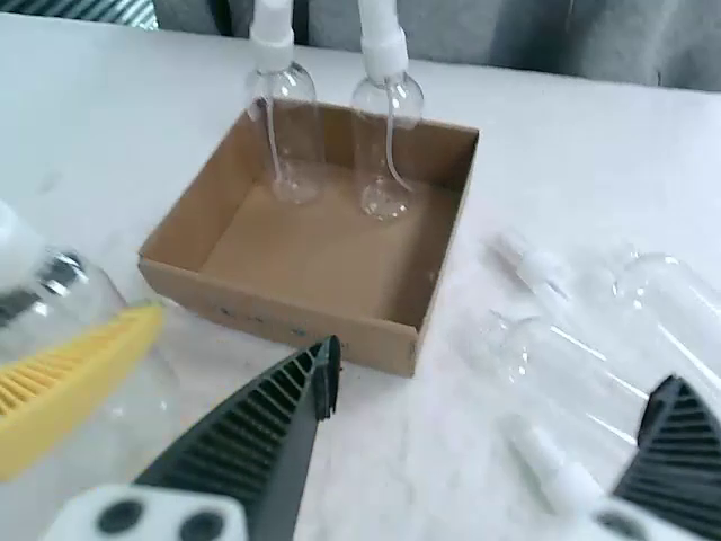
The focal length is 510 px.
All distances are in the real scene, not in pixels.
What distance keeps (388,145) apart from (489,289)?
4.10 inches

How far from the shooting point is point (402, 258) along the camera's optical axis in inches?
12.61

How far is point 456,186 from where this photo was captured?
0.342 metres

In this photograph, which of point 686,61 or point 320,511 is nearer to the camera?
point 320,511

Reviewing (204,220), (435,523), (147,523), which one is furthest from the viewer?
(204,220)

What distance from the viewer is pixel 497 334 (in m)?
0.289

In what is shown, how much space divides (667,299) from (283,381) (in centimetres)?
26.6

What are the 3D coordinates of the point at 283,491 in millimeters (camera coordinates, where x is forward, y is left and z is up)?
(92, 16, -40)

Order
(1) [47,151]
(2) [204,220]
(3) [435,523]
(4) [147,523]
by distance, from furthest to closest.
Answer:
(1) [47,151], (2) [204,220], (3) [435,523], (4) [147,523]

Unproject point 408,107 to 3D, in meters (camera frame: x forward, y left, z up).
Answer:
(0.269, -0.020, 0.086)

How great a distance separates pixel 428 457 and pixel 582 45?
35.8cm

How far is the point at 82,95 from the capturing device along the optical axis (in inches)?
17.03

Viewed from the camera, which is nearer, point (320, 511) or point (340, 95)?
point (320, 511)

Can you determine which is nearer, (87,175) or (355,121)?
(355,121)

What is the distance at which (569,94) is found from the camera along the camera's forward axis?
15.87 inches

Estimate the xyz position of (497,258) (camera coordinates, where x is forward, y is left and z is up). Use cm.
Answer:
(31.8, -8.0, 0.8)

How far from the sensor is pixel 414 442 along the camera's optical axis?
25.8 centimetres

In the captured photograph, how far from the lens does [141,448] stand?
26.0 cm

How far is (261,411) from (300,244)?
0.233 meters

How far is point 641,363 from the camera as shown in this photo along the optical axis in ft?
0.907

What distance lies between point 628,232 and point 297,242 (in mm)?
212

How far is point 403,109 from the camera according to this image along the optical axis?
0.884 feet

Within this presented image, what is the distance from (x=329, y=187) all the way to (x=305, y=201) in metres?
0.020
